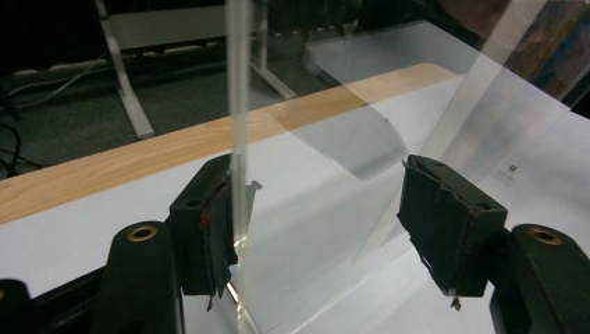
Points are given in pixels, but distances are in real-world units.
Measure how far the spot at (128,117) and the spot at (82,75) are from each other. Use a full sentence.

The real-world distance between the spot at (128,117) and the spot at (82,75) is approximately 519 mm.

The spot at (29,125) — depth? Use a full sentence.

The depth of the spot at (29,125) is 1359 mm.

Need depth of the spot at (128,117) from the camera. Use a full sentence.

The estimated depth of the spot at (128,117) from the camera is 1465 mm.

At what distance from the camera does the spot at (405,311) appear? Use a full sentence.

The z-distance from the camera to the spot at (405,311) is 209 mm.

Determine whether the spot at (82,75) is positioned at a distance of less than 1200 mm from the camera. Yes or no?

No.

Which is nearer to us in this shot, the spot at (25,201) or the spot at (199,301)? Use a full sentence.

Between the spot at (25,201) and the spot at (199,301), the lens is nearest to the spot at (199,301).

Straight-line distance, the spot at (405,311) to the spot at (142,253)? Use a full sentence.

The 3D distance between the spot at (405,311) and the spot at (142,253) comes to 201 mm.

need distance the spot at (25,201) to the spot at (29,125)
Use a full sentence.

Measured point to point, the spot at (25,201) and the spot at (29,125) are 1462 mm apart.

